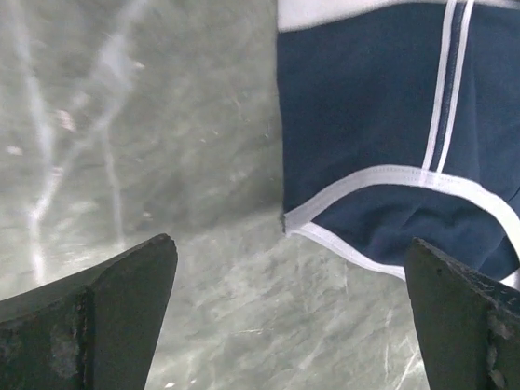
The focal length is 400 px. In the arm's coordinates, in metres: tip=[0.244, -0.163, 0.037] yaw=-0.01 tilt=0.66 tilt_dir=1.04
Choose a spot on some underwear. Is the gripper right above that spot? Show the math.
Underwear: pixel (490, 94)
Spot straight below the gripper: (264, 213)
Offset right in the picture ≈ 0.096 m
Offset up in the picture ≈ 0.051 m
Picture right, in the arm's axes = (cos(yaw), sin(yaw)) = (cos(-0.01), sin(-0.01)) = (1.000, -0.010)
Picture up, in the arm's axes = (-sin(yaw), cos(yaw)) = (0.010, 1.000)
Move = offset right × picture right + offset up × picture up = 0.096 × (1.000, -0.010) + 0.051 × (0.010, 1.000) = (0.097, 0.050) m
Goal = tip + move = (0.244, -0.163) + (0.097, 0.050) = (0.341, -0.113) m
Length of the move = √(0.097² + 0.050²) = 0.109 m
Lined up (within 0.02 m)? 0.109 ≥ 0.02, so no
